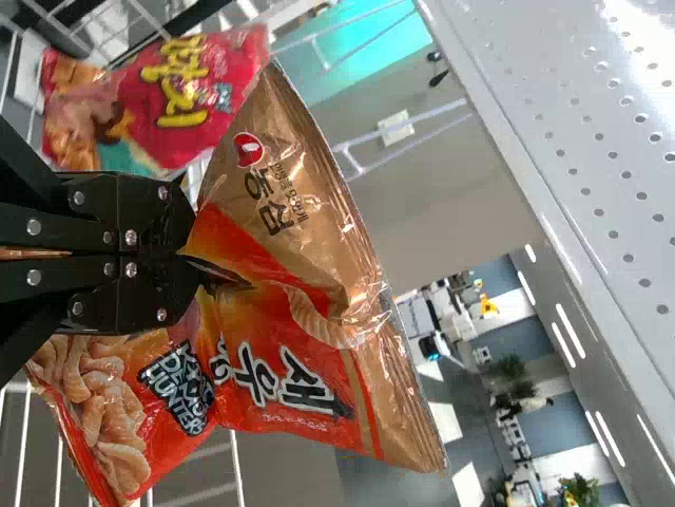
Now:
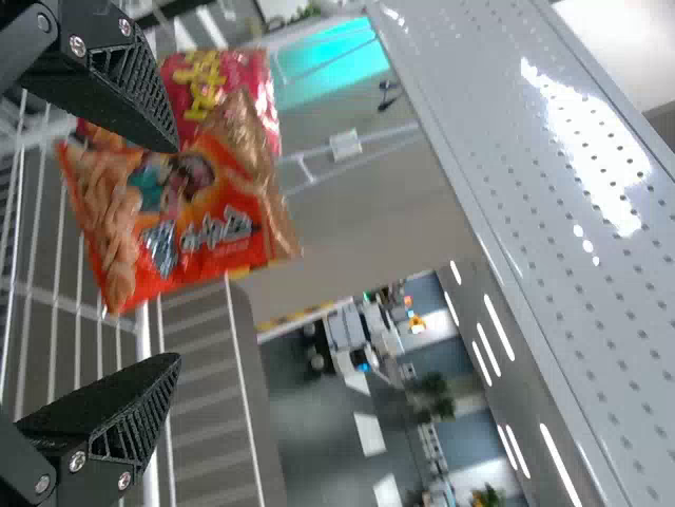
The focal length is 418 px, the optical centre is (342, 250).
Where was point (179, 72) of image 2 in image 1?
[149, 68]
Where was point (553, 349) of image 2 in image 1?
out of view
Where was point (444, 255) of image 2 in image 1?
[515, 238]
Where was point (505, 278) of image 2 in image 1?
[617, 327]
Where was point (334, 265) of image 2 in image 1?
[393, 258]
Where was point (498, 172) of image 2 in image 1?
[592, 157]
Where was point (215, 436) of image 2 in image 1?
out of view
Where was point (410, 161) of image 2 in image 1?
[469, 138]
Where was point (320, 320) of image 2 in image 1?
hidden
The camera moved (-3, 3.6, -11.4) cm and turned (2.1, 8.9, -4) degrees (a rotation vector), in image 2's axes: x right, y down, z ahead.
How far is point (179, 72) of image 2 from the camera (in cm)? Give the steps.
Same point in image 1: (149, 68)
Lens distortion: small
With the camera's turn undone = (149, 68) rotated by (-2.1, -8.9, 4) degrees = (82, 55)
Shift in x = 82 − 179 = -97 px
Pixels from centre = 82 − 342 = -260 px
Depth = (focal length × move right − pixels from centre × move ahead) / shift = (418 × (-3) − (-260) × (-11.4)) / (-97) = (-1254 − 2964) / (-97) = -4218 / (-97) = 43.5 cm
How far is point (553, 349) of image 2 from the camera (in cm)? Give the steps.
Same point in image 1: out of view, so can't triangulate
Depth ≈ 32.7 cm
